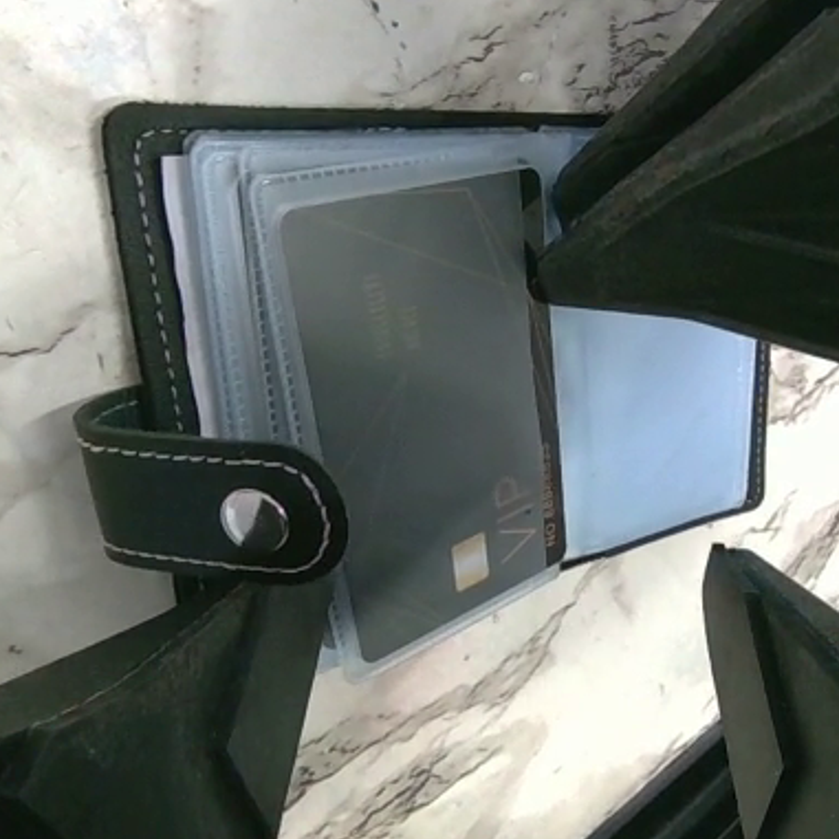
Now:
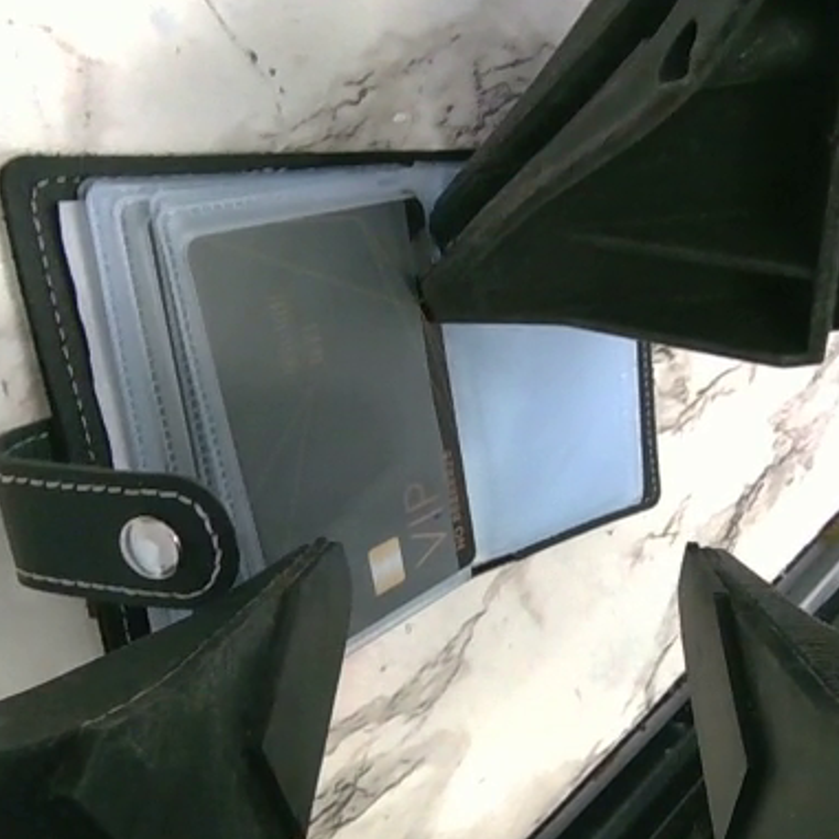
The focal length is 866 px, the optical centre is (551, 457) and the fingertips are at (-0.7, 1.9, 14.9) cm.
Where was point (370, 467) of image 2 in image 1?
[461, 460]
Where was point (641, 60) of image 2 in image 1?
[823, 35]
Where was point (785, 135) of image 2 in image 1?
out of view
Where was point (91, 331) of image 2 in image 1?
[187, 297]
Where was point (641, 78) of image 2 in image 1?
[822, 58]
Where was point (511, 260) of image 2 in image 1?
[641, 248]
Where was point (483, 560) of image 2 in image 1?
[573, 556]
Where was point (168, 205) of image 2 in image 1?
[264, 174]
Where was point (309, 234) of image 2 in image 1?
[415, 207]
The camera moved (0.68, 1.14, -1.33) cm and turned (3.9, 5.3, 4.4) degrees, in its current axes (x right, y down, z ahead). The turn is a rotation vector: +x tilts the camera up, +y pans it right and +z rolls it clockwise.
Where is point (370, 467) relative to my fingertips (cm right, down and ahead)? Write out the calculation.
Match in image 1: (461, 460)
Lens distortion: small
Corrected for the turn = (461, 460) rotated by (-3.9, -5.3, -4.4) degrees = (381, 530)
Shift in y = 530 − 467 = 63 px
Pixels from centre = 530 − 457 = 73 px
Depth = (focal length × move down − pixels from centre × move ahead) ÷ shift = (866 × 1.14 − 73 × (-1.33)) ÷ 63 = (987.24 − (-97.09)) ÷ 63 = 1084.33 ÷ 63 = 17.2 cm
Right of the camera = (x − centre x) × depth ÷ focal length = (370 − 551) × 17.2 ÷ 866 = -3.6 cm
Down from the camera = (y − centre y) × depth ÷ focal length = (467 − 457) × 17.2 ÷ 866 = 0.2 cm
Offset = (right, down, depth) − fingertips = (-3.6, 0.2, 17.2) − (-0.7, 1.9, 14.9) = (-2.9, -1.7, 2.3) cm
Between the fingers? no
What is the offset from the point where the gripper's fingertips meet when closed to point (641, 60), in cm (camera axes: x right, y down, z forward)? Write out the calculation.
Match in image 1: (823, 35)
Lens distortion: small
Corrected for the turn = (823, 35) rotated by (-3.9, -5.3, -4.4) degrees = (702, 99)
Shift in x = 702 − 641 = 61 px
Pixels from centre = 702 − 551 = 151 px
Depth = (focal length × move right − pixels from centre × move ahead) ÷ shift = (866 × 0.68 − 151 × (-1.33)) ÷ 61 = (588.88 − (-200.83)) ÷ 61 = 789.71 ÷ 61 = 12.9 cm
Right of the camera = (x − centre x) × depth ÷ focal length = (641 − 551) × 12.9 ÷ 866 = 1.3 cm
Down from the camera = (y − centre y) × depth ÷ focal length = (60 − 457) × 12.9 ÷ 866 = -5.9 cm
Offset = (right, down, depth) − fingertips = (1.3, -5.9, 12.9) − (-0.7, 1.9, 14.9) = (2.0, -7.8, -2.0) cm
Between the fingers? no
